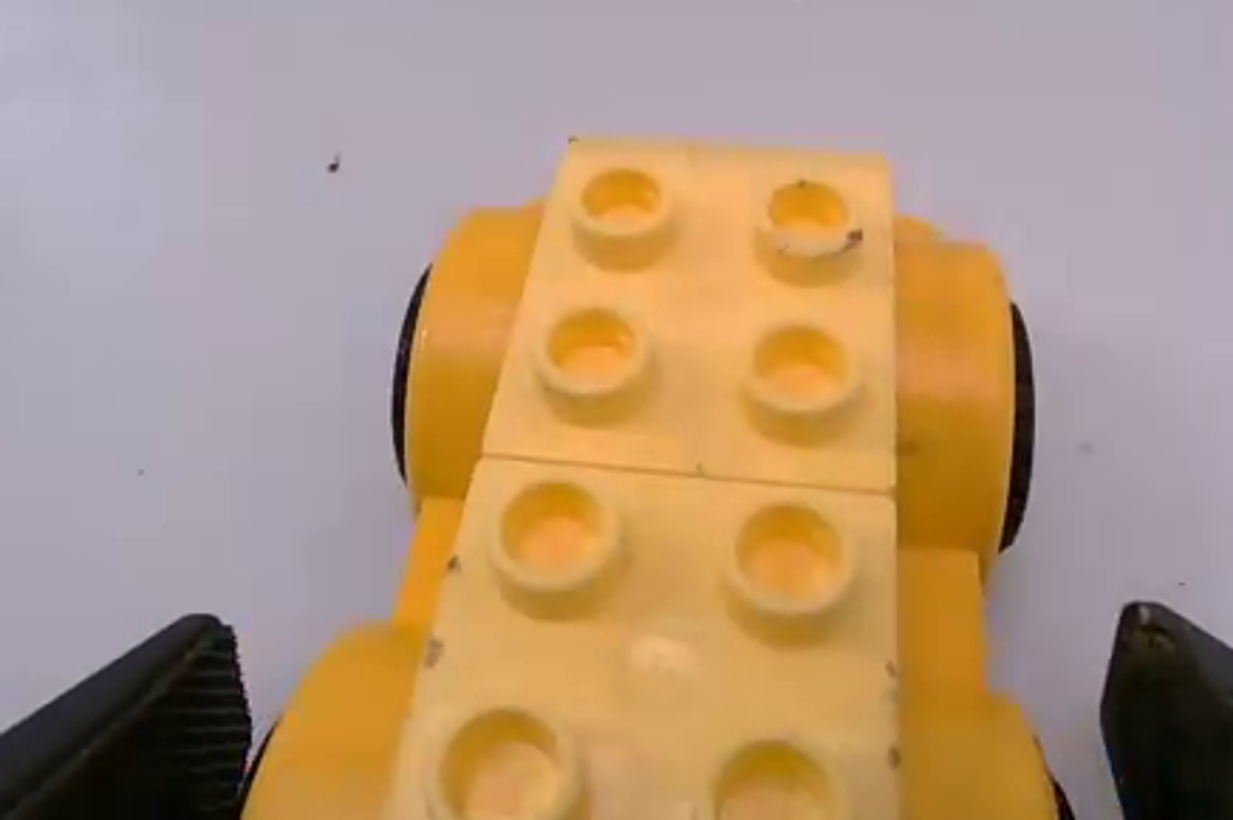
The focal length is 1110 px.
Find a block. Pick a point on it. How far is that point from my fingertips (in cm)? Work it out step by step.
Where the fingertips would meet: pixel (670, 671), depth ~ 9.5 cm
Block: pixel (649, 739), depth ~ 6.2 cm
Forward = object depth - fingertip depth = 6.2 - 9.5 = -3.3 cm
Right of the fingertips ~ -0.1 cm
Down from the fingertips ~ -0.8 cm
Total distance = sqrt(forward**2 + right**2 + down**2) = sqrt((-3.3)**2 + (-0.1)**2 + (-0.8)**2) = 3.4 cm
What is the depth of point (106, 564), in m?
0.123
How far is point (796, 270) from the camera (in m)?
0.084
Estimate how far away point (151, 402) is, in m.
0.137
